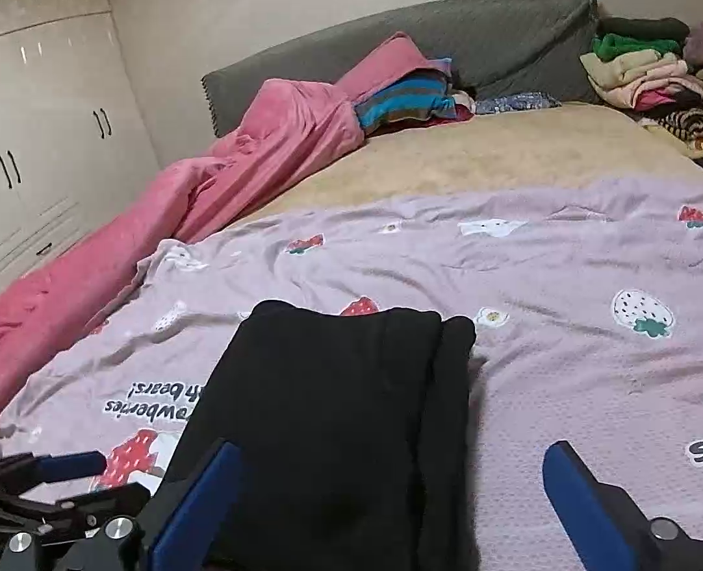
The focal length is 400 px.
measured depth of the point at (562, 259) - 39.6 cm.
the point at (108, 154) or the point at (175, 209) farther away - The point at (108, 154).
depth margin the point at (288, 14) over the point at (564, 257) - 151.1 cm.
